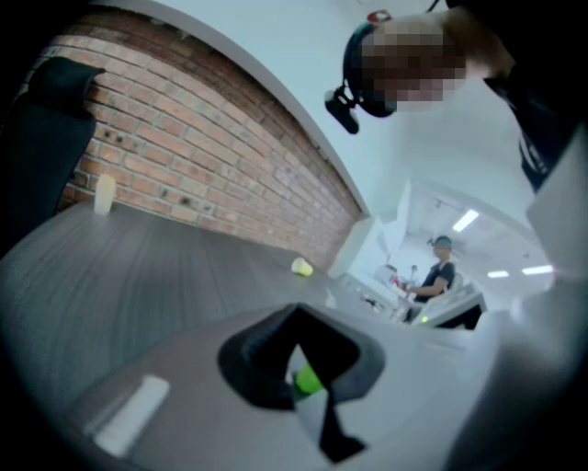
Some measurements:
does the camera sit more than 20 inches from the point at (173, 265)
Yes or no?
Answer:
no
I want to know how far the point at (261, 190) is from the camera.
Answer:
approx. 64.8 centimeters
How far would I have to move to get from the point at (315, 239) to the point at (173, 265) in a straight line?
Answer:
approx. 96.9 centimeters
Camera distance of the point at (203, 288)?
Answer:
approx. 26.0 centimeters
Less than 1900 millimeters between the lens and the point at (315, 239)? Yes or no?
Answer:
yes
